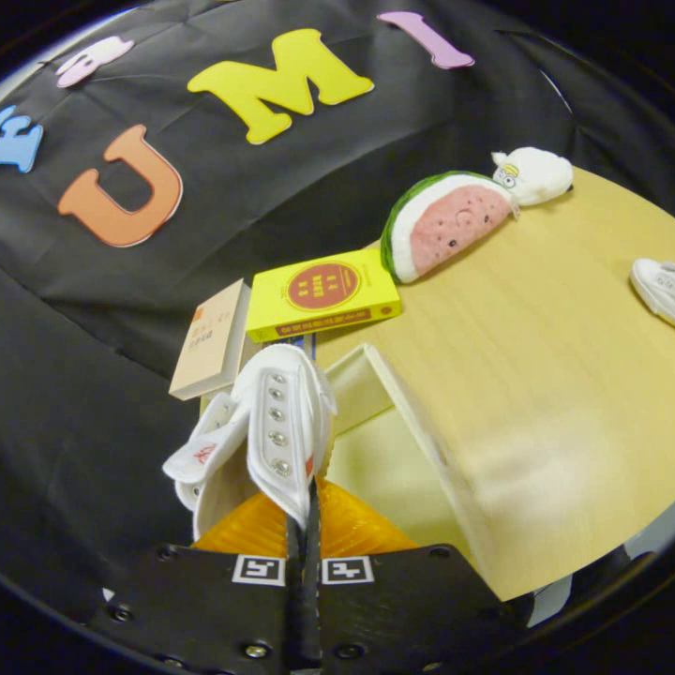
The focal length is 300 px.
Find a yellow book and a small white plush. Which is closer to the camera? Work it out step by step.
Yellow book: pixel (323, 293), depth ≈ 51.4 cm
Small white plush: pixel (532, 174), depth ≈ 36.8 cm
Compare the depths: 36.8 < 51.4
Answer: small white plush
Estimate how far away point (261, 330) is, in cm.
50.7
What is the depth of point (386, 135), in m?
0.541
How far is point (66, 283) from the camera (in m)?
0.650
